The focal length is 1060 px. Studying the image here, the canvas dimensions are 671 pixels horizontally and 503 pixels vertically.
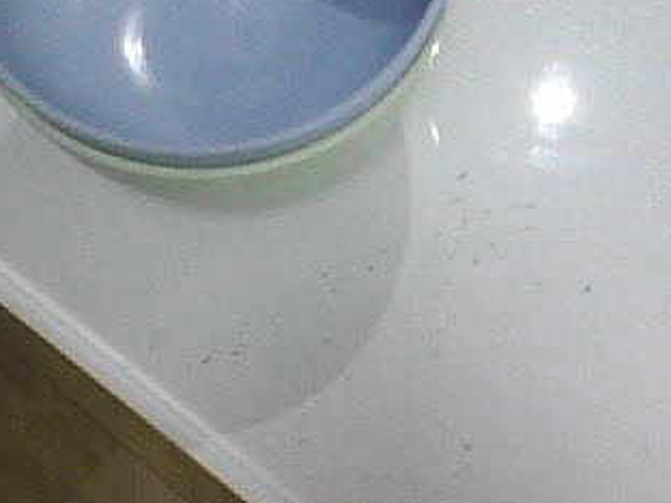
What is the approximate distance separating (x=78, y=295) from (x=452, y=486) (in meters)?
0.126

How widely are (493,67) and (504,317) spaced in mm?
87

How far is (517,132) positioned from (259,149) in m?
0.106

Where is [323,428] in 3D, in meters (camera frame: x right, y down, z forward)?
(-0.003, 0.051, 0.300)

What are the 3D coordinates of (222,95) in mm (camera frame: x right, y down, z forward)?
(-35, -48, 331)

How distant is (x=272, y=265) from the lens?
32.2 centimetres

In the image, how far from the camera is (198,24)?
341mm

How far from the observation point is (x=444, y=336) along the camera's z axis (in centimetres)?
31.0

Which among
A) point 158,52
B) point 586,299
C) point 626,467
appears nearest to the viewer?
point 626,467

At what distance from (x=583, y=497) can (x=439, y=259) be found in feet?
0.268

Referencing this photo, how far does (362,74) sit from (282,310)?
7.5cm

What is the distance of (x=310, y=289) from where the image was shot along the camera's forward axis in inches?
12.53

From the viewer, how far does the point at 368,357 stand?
30.8 cm

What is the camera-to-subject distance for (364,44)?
32.7 cm

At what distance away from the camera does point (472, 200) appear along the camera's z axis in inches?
12.91

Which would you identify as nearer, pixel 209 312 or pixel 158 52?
pixel 209 312

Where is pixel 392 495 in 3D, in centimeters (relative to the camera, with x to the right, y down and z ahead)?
(1.6, 6.8, 29.1)

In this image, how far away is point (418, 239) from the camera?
323mm

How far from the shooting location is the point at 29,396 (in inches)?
46.26

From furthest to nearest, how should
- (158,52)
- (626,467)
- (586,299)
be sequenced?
(158,52)
(586,299)
(626,467)

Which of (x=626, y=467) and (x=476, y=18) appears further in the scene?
(x=476, y=18)

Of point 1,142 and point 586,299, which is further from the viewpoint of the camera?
point 1,142
